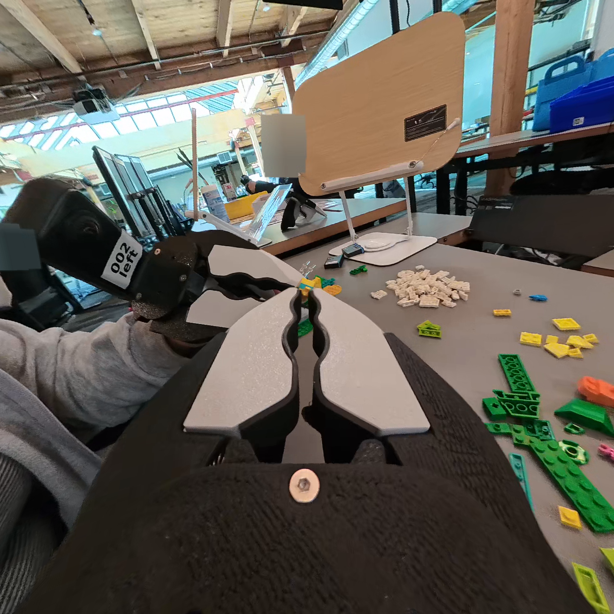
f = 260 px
Query: Looking at this photo, is the spot at (592,147) or the wooden stand at (382,99) farther from where the picture was taken?
Result: The spot at (592,147) is deeper.
Query: What's the camera's distance to the spot at (487,166)?
Result: About 169.1 cm from the camera.
Query: Which lies at a shorter distance from the camera: the spot at (157,375) or the spot at (60,11)?
Result: The spot at (157,375) is closest.
Query: Please determine whether the spot at (60,489) is closer to the camera than the spot at (489,135).
Result: yes
Query: Say how far the spot at (60,11) is from the wooden stand at (382,99).
Result: Approximately 536.4 cm.
Query: Let me check the distance from the spot at (184,424) to the spot at (60,489).
Result: It comes to 30.3 cm.
Query: Distance of the spot at (184,424) from the lens?
Result: 6.5 cm.
Query: How far do you reckon the spot at (489,135) is from the spot at (487,166)?
Result: Somewhere around 103.8 cm.
